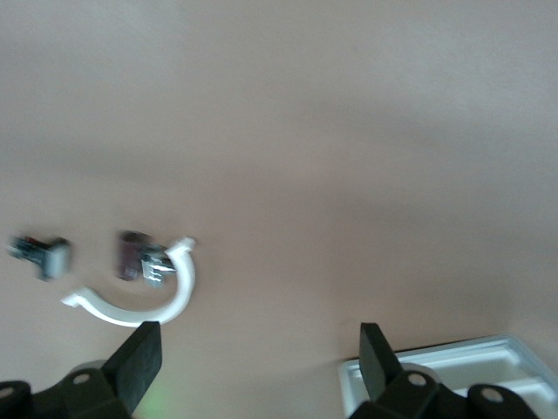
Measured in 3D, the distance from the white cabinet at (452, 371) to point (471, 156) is 35 cm.
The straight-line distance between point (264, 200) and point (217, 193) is 6 cm.
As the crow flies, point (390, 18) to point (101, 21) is 30 cm.
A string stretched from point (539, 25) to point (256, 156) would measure 34 cm.
